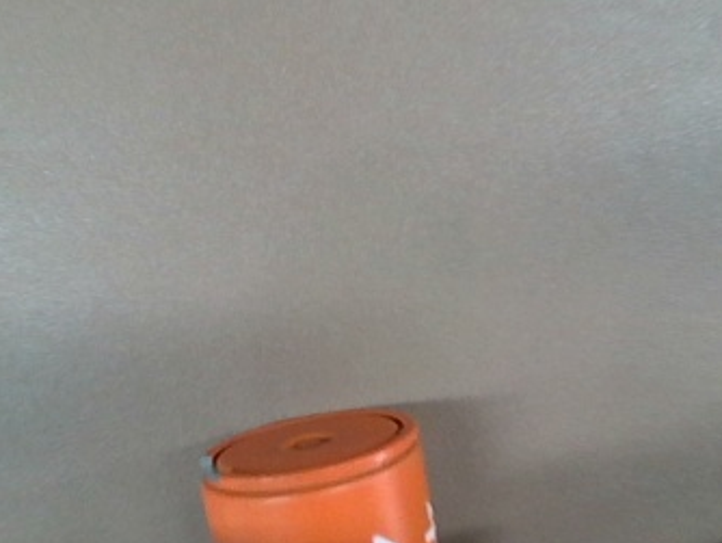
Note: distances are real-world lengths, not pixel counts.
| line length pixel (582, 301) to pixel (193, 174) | 93 mm |
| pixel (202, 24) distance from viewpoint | 189 mm |
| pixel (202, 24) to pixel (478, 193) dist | 73 mm |
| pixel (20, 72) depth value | 192 mm |
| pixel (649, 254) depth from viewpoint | 187 mm |
